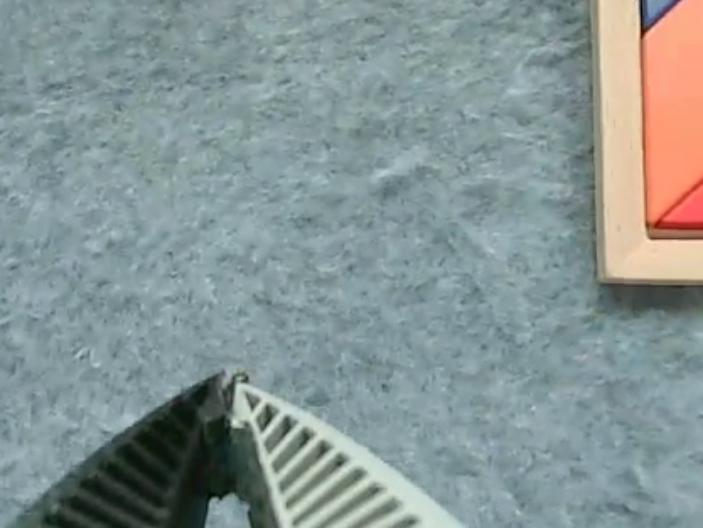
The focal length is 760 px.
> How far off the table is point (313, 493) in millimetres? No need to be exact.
98 mm
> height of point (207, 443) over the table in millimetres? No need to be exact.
83 mm
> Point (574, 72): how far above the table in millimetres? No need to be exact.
0 mm
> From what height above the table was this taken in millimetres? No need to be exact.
200 mm
